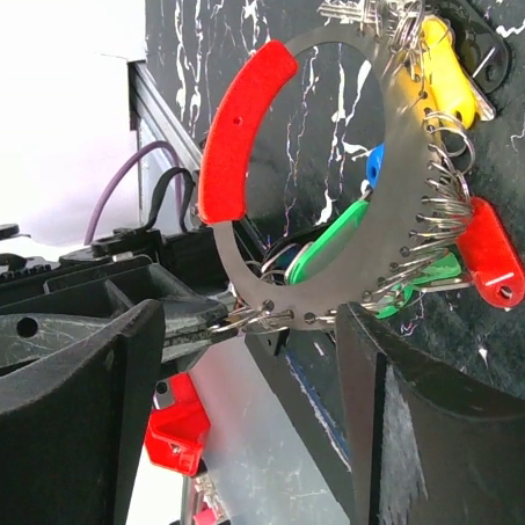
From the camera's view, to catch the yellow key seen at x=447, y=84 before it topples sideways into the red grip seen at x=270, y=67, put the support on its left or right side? Left.
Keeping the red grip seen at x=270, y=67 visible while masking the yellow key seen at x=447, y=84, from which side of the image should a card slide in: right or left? Right.
